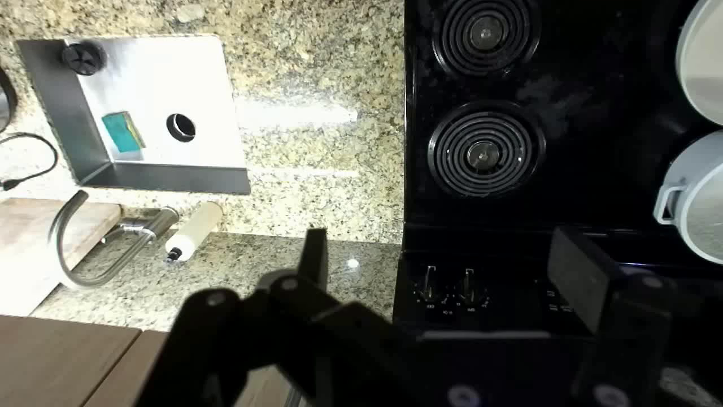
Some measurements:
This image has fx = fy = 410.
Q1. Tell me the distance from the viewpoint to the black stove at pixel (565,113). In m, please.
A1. 0.764

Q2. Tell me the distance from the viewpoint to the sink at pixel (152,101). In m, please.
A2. 0.950

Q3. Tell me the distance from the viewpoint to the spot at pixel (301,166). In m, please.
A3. 0.951

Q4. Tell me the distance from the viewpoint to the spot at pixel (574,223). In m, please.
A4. 0.872

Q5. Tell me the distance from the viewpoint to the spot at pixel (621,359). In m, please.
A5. 0.080

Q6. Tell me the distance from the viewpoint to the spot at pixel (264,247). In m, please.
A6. 1.027

